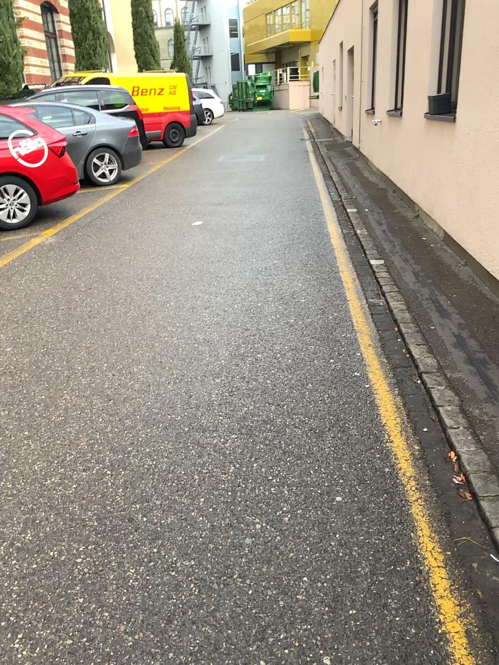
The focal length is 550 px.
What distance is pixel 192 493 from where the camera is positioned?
2.23m

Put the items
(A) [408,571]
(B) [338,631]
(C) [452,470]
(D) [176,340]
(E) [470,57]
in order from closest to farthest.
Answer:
(B) [338,631] < (A) [408,571] < (C) [452,470] < (D) [176,340] < (E) [470,57]

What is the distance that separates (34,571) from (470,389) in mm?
2133

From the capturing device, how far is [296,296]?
14.0ft

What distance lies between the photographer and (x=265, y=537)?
6.56ft

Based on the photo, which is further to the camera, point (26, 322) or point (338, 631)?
point (26, 322)

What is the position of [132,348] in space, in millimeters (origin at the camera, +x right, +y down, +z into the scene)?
(-729, 144, 3475)

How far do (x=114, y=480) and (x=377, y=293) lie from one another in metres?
2.69

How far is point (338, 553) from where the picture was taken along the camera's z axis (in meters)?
1.93

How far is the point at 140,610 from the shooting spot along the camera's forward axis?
1736 mm

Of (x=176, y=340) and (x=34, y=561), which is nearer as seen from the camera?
(x=34, y=561)

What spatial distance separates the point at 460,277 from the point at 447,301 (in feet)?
1.75

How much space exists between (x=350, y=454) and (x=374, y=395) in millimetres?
547

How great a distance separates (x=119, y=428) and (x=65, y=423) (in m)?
0.29

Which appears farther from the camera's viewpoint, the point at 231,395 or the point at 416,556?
the point at 231,395

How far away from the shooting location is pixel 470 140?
14.4 feet

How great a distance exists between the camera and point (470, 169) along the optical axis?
4.43 m

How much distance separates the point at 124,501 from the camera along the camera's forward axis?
7.19 ft

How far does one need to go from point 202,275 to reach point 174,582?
310 cm

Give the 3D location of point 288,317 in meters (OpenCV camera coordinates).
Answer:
(0.28, -0.06, 3.89)

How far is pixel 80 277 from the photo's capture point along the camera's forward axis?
4.73m

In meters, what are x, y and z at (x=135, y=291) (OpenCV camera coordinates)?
(-0.90, -0.27, 4.41)

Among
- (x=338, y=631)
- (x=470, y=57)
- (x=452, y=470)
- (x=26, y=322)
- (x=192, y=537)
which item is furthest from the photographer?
(x=470, y=57)
